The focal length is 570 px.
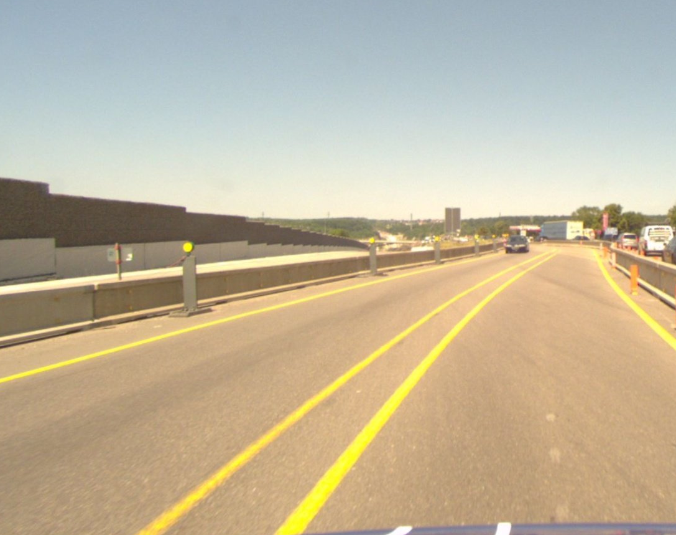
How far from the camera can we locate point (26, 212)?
35.1 metres

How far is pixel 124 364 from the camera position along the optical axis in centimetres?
897

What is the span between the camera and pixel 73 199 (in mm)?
39157

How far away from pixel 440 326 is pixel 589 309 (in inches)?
142

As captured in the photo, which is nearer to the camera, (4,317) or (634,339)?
(634,339)

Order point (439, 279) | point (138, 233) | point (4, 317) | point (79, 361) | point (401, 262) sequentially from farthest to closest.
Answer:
point (138, 233), point (401, 262), point (439, 279), point (4, 317), point (79, 361)

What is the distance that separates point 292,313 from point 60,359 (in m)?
4.56

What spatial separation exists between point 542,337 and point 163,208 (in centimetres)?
4643

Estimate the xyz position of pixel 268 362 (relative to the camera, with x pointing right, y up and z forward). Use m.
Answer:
(-0.76, -1.26, 8.21)

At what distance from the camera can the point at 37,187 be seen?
35896 millimetres

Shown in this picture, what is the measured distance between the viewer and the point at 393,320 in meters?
11.3

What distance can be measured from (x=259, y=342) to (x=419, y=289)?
8423 mm

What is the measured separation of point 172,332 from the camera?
11.6 meters

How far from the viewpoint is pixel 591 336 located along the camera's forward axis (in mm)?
8227

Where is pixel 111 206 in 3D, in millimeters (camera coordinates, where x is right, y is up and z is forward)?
(-13832, 4192, 43646)

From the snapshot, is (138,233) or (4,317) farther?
(138,233)

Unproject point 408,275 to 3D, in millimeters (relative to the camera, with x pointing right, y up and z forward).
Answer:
(3082, -327, 23211)

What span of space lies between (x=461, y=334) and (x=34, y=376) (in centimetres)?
564

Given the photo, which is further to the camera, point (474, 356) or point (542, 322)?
point (542, 322)

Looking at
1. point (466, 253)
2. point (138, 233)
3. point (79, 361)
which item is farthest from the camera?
point (138, 233)

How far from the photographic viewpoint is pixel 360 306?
13.8 m

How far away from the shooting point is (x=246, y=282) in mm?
15815

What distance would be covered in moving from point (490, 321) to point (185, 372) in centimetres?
519
